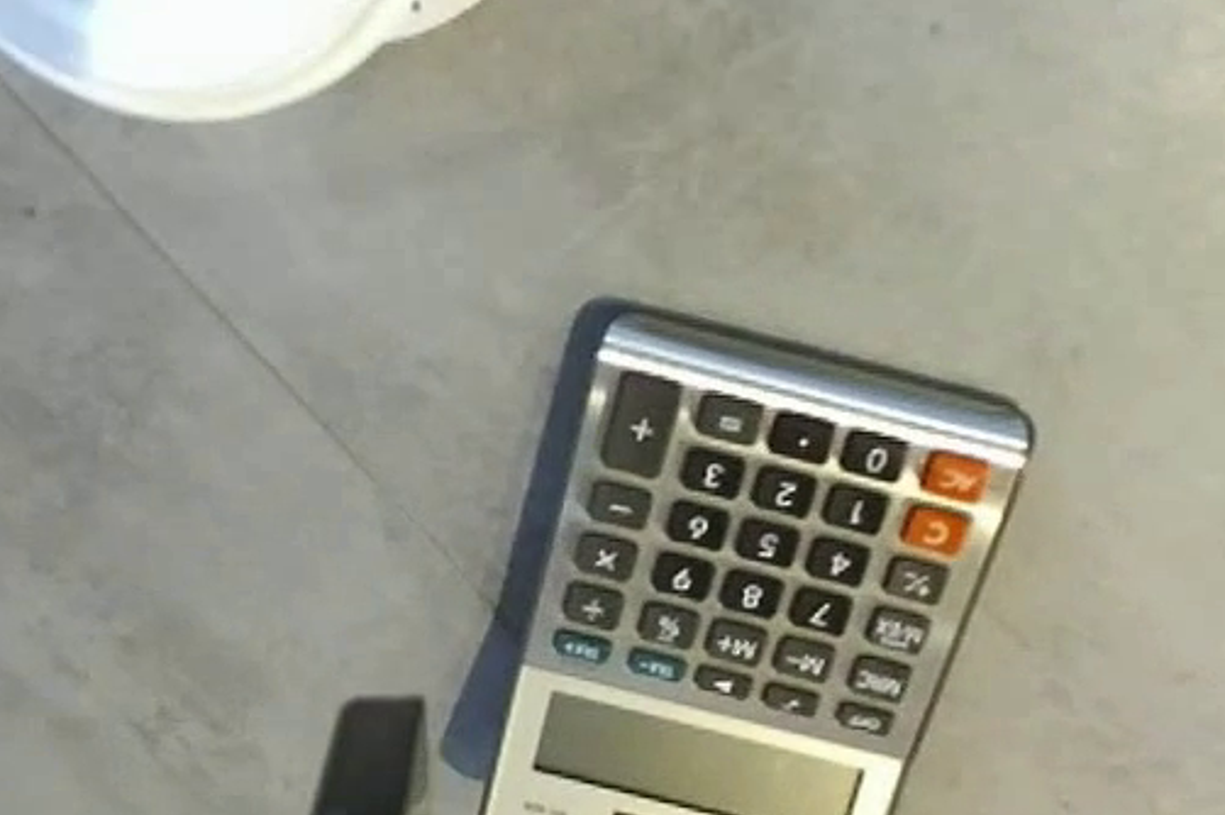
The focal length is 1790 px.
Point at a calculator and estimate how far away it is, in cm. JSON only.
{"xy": [794, 477], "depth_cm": 40.4}
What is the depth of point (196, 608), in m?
0.460
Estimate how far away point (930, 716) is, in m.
0.433
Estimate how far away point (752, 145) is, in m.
0.383
